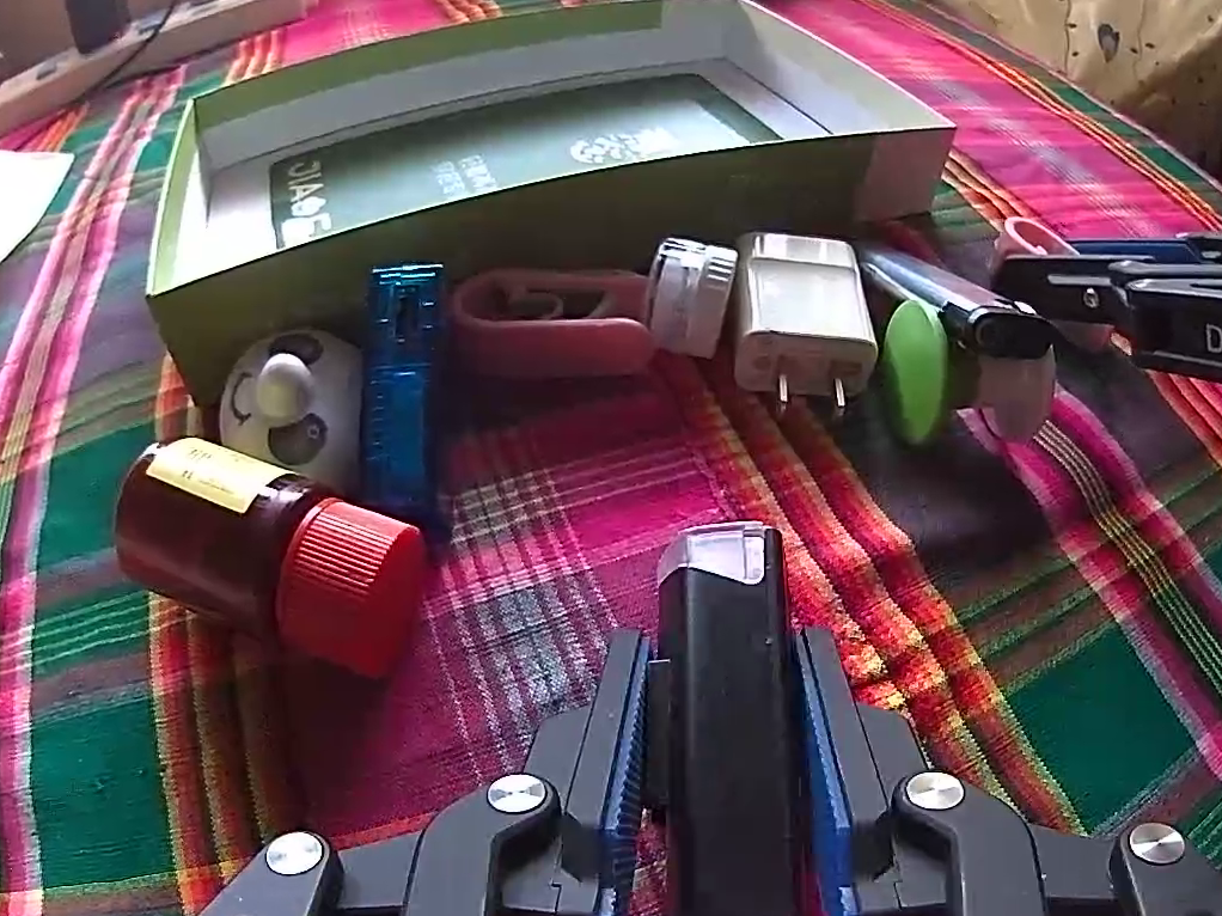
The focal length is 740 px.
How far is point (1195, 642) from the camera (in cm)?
14.3
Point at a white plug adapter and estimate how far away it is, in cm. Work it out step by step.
Location: (806, 336)
Edge pixels: (735, 320), (869, 320)
Size in the image = 869 - 735 = 134 px
Physical size ≈ 3.2 cm
Depth = focal length × physical size / size in the image = 740 × 3.2 / 134 = 17.7 cm
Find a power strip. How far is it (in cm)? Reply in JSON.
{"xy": [268, 1], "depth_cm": 34.3}
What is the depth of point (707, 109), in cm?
27.7
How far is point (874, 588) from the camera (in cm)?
14.6
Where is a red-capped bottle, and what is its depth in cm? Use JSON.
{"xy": [234, 536], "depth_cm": 10.3}
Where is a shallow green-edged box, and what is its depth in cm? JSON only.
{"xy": [580, 136], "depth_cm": 25.1}
